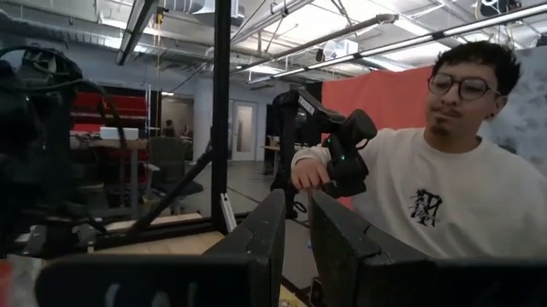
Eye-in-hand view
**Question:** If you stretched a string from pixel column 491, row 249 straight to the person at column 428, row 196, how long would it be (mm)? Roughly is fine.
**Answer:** 142mm

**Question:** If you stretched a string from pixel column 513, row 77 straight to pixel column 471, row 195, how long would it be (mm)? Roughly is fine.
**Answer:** 244mm

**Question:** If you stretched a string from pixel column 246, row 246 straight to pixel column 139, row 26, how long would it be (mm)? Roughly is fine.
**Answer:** 4047mm

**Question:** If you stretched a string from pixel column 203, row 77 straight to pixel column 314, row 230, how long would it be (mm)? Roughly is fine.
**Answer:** 5394mm

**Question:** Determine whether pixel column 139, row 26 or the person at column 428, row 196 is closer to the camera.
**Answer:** the person at column 428, row 196

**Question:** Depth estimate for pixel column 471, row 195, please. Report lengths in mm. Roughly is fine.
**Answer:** 549mm

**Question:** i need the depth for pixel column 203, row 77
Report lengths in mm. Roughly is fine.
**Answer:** 5105mm

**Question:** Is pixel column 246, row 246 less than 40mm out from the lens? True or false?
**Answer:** false

